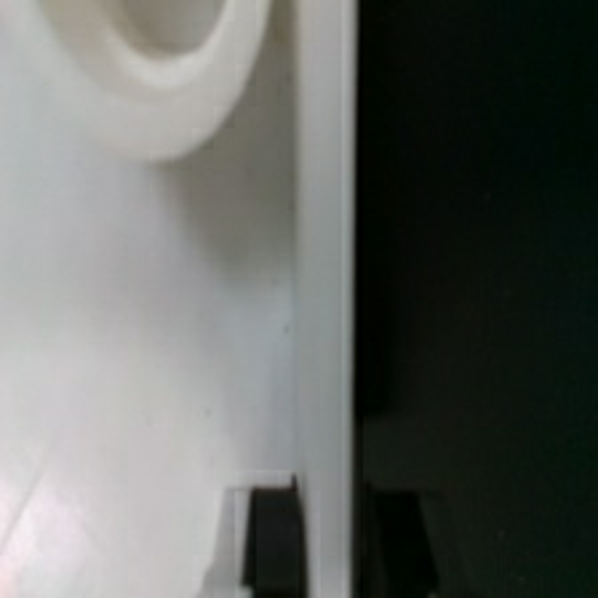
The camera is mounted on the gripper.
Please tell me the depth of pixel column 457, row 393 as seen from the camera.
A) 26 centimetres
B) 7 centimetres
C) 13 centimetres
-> C
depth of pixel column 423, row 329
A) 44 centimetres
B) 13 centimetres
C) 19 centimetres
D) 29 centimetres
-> B
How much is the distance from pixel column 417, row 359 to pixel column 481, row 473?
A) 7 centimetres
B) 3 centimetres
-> B
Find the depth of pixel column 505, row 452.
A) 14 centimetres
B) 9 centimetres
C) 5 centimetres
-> A
